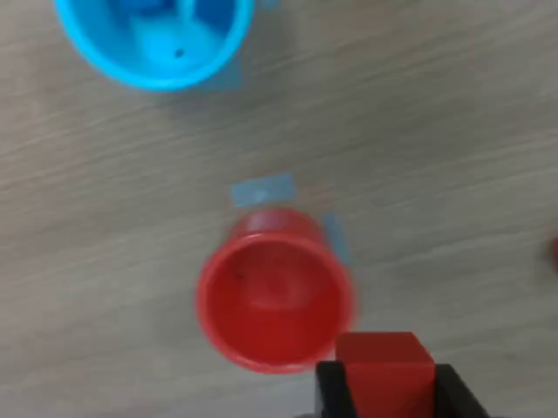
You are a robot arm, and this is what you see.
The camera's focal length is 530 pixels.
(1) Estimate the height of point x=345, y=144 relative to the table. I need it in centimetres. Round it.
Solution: 0
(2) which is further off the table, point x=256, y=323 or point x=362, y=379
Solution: point x=362, y=379
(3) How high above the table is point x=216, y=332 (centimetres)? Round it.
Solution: 7
